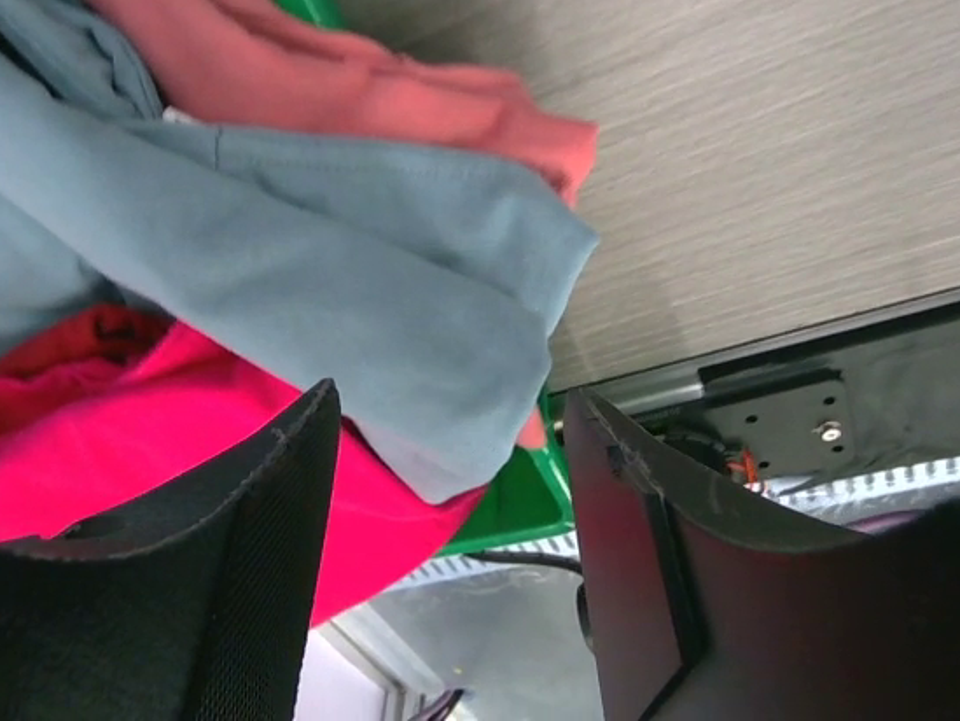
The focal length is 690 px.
* **the cloth located at (111, 405) lateral displacement:** Left 126 millimeters.
* **tool tip to the cloth located at (111, 405) along axis:** 48 millimeters.
